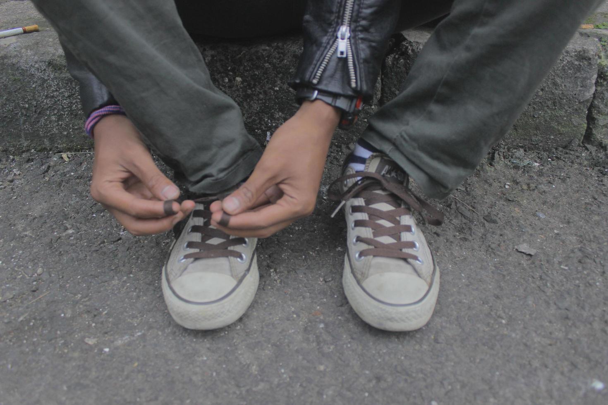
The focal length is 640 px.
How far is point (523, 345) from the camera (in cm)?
68.3
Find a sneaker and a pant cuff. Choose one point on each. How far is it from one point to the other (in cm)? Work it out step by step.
Sneaker: at (387, 248), depth ≈ 73.6 cm
Pant cuff: at (407, 165), depth ≈ 73.5 cm
Difference in the image plane ≈ 9.6 cm
Depth difference = 73.6 − 73.5 = 0.1 cm
Total distance = √(difference in the image plane² + depth difference²) = √(9.6² + 0.1²) = 9.6 cm
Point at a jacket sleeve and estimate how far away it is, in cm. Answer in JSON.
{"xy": [88, 85], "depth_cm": 75.4}
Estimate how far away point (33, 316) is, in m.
0.729
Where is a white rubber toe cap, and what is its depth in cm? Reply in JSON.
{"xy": [396, 288], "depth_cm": 69.5}
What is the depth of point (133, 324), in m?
0.720
